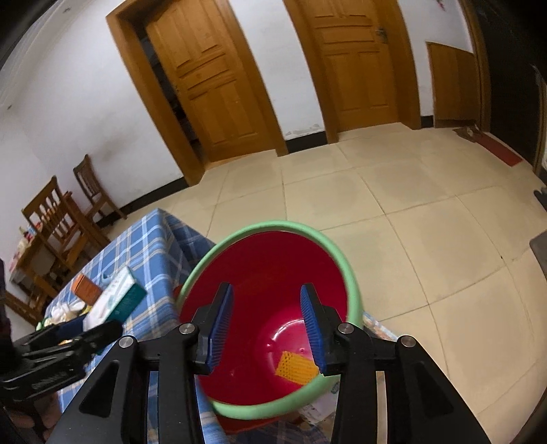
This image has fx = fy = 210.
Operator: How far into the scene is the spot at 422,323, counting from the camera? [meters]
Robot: Looks like 0.524m.
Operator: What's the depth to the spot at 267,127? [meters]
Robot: About 1.747m from the camera.
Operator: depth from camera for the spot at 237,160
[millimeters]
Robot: Close to 1983mm.
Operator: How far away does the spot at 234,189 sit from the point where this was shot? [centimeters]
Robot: The camera is 157.0cm from the spot at 234,189.
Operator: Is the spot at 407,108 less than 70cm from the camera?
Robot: No.
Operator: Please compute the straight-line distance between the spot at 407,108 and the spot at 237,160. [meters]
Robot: They're about 1.774m apart.
